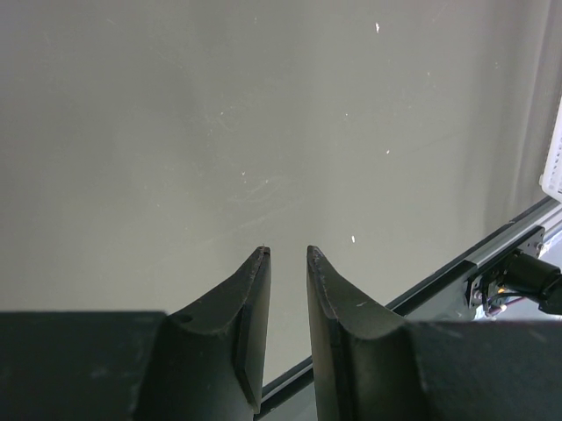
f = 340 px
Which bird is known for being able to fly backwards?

The hummingbird

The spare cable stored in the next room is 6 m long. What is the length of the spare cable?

6 m

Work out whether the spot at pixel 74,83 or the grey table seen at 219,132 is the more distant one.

grey table seen at 219,132

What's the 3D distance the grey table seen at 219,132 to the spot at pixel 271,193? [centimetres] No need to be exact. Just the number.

6

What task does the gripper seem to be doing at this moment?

No clear task is visible, as the open gripper is just facing a mostly bare surface.

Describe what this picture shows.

Dark gripper fingers point toward a mostly empty grey surface with small pale specks, with a dark edge, a black fitting and part of a white object at the right.

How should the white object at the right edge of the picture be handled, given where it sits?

Bring it fully into view before gripping it, since most of it is cut off.

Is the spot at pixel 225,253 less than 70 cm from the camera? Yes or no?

yes

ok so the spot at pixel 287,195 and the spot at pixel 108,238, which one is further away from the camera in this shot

spot at pixel 287,195

